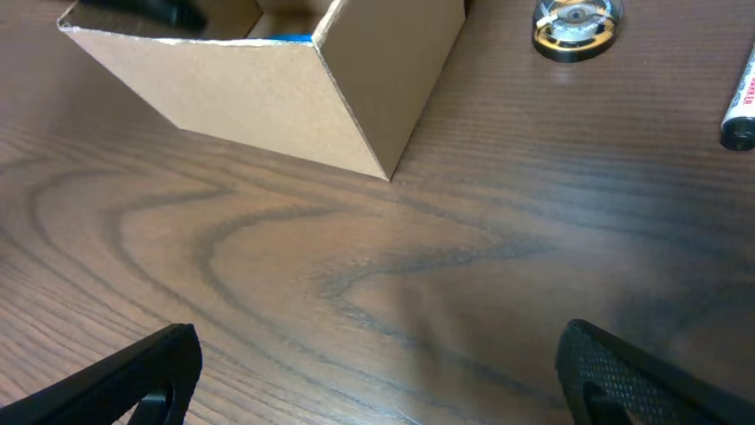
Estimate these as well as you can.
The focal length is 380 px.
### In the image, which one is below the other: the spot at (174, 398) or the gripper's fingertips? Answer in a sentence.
In the image, the spot at (174, 398) is below the gripper's fingertips.

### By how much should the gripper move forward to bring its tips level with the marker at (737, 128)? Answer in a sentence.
I'd say 9.5 cm.

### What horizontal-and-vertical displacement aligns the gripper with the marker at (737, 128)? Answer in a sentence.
Jog 15.8 cm to the right and 3.5 cm up.

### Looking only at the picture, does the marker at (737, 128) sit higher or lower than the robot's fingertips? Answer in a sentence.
The marker at (737, 128) is higher in the picture.

